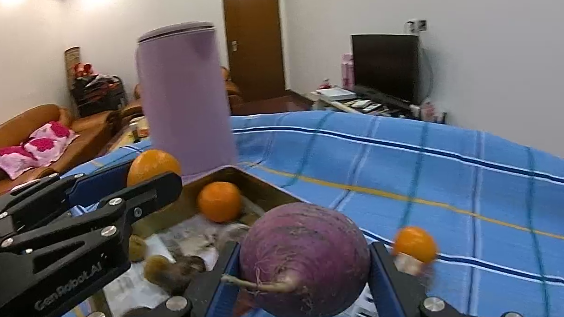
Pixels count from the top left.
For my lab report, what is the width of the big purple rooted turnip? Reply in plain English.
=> Measured across, the big purple rooted turnip comes to 4.7 cm.
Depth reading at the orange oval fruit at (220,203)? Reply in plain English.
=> The camera sees the orange oval fruit at (220,203) at a depth of 28.8 cm.
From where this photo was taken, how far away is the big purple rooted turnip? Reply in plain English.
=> Looking through the camera, the big purple rooted turnip is about 9.2 cm away.
